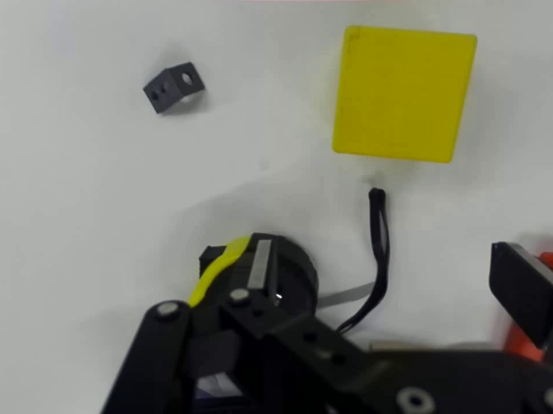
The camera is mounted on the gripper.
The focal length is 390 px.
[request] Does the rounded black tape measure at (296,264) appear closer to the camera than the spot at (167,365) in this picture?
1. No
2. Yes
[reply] 1. No
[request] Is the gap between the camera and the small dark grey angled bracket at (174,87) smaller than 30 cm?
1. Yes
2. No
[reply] 1. Yes
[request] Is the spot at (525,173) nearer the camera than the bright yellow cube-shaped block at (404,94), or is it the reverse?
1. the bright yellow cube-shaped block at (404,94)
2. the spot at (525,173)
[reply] 1. the bright yellow cube-shaped block at (404,94)
